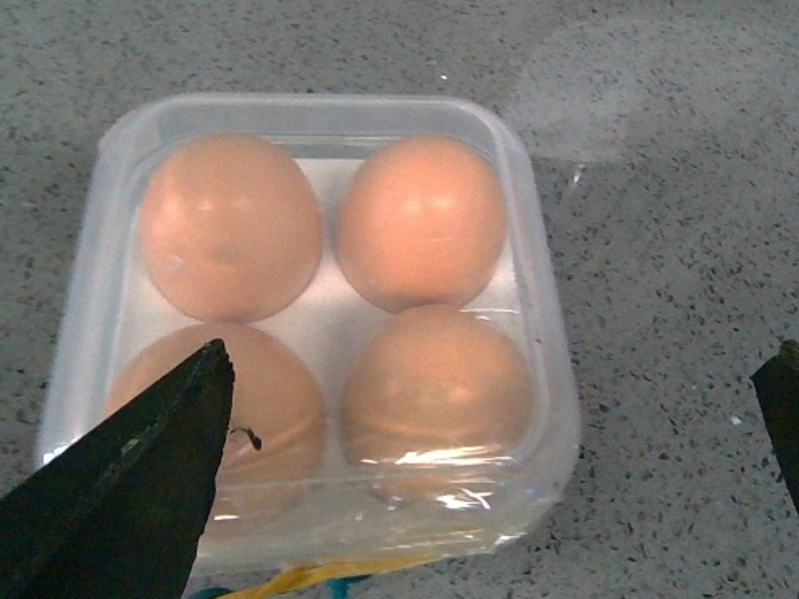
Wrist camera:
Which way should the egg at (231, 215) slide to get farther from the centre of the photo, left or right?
left
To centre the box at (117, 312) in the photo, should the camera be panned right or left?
left
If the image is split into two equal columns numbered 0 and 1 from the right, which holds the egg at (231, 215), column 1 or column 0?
column 1
